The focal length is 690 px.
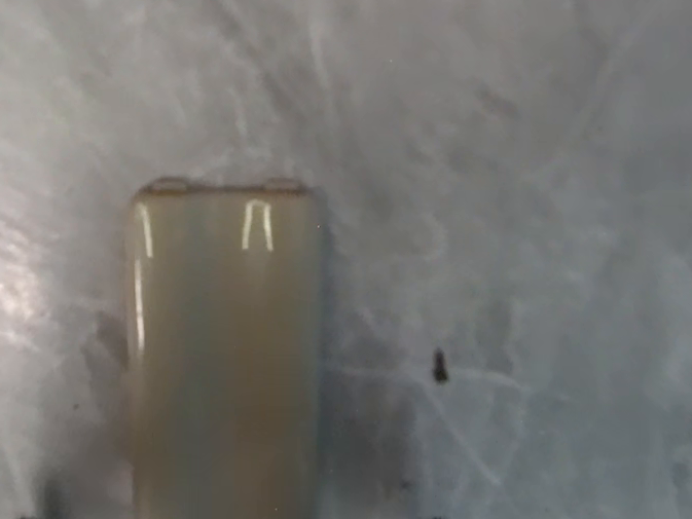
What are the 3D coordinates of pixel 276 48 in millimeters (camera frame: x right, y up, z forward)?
(-8, 23, 77)

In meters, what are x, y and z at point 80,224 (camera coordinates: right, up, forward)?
(-0.033, 0.004, 0.082)

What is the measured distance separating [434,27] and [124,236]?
0.044 meters

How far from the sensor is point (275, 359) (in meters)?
0.087

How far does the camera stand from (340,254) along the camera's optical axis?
0.090 metres

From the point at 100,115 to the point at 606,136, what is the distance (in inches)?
2.41

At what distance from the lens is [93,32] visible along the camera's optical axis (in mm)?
73

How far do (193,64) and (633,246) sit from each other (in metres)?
0.061

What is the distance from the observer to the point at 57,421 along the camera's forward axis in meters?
0.093

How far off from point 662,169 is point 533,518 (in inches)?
2.05

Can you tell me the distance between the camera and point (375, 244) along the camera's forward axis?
0.090 metres

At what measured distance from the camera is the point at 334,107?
3.21 inches

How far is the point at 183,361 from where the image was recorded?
0.085 m

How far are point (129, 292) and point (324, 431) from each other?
34 millimetres

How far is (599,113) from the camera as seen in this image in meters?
0.088

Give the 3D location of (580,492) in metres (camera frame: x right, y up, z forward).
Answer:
(0.033, -0.031, 0.113)

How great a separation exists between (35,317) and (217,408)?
0.026m

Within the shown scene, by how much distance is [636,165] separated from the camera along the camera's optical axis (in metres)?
0.092
